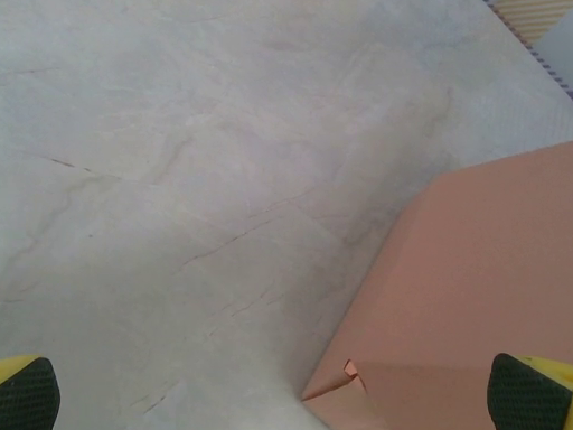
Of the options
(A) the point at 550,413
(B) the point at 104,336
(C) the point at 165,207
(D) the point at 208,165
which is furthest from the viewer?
(D) the point at 208,165

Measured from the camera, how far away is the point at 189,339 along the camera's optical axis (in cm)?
18.4

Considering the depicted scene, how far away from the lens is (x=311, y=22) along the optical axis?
1.204ft

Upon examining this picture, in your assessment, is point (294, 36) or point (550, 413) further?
point (294, 36)

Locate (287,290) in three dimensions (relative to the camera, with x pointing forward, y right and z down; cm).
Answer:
(21.9, 0.0, 3.8)

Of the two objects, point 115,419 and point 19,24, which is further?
point 19,24

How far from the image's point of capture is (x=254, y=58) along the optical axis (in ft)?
1.005

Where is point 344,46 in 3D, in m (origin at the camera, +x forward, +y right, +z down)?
(0.371, 0.048, -0.142)

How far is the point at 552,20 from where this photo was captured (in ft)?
2.017

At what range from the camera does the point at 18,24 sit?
0.229 meters

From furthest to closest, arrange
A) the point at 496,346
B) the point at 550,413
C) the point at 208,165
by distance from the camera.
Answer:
the point at 208,165
the point at 496,346
the point at 550,413

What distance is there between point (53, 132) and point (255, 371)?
0.480 feet

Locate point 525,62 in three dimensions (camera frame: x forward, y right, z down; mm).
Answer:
(550, 296, -189)

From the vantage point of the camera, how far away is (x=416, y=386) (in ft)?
0.495

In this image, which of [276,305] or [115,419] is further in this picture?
[276,305]

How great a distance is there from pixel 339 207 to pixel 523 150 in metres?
0.248

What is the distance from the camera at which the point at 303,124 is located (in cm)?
29.2

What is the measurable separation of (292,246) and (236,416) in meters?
0.090

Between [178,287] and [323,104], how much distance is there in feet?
0.588

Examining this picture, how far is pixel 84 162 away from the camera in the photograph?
0.205 meters

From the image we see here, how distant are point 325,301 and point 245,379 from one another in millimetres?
60

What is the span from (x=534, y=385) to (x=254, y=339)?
5.28 inches

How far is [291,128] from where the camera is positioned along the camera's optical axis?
0.936ft
